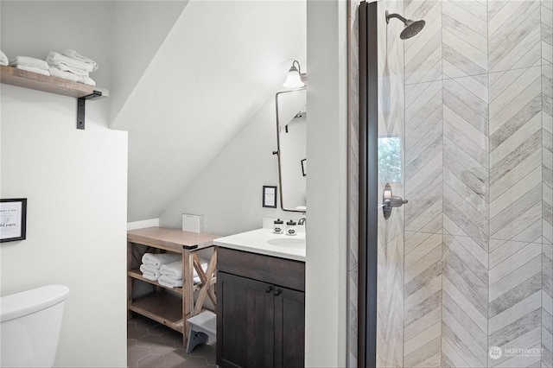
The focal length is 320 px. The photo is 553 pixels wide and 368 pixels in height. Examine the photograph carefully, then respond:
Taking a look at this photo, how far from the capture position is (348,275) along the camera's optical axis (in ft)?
3.56

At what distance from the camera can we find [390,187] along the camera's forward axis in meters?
1.31

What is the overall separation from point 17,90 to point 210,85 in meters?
0.99

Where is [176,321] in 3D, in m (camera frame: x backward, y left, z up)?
(-2.53, 0.78, -1.08)

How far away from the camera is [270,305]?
1.73m

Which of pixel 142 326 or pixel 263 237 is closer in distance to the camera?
pixel 263 237

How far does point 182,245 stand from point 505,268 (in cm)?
197

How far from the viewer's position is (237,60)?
202 cm

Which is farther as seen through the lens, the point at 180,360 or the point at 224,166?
the point at 224,166

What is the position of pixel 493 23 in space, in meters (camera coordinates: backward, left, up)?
(-1.38, -0.92, 0.68)

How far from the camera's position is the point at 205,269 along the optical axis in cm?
263

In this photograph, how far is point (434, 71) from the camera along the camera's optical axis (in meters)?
1.49

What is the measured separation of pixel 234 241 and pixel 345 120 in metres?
1.15

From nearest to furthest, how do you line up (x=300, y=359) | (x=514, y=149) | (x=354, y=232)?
(x=354, y=232) < (x=514, y=149) < (x=300, y=359)

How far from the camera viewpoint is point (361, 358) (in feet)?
3.58

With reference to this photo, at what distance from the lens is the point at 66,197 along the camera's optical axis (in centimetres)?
172

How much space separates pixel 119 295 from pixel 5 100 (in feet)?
3.94

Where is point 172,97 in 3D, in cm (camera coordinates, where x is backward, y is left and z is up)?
(-201, 64, 54)

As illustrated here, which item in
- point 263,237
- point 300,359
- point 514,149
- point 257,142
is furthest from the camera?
point 257,142

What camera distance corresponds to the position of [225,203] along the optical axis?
2.75m

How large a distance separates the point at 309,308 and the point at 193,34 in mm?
1472

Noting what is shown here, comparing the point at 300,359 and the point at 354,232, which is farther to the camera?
the point at 300,359

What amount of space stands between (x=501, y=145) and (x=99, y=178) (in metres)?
2.02
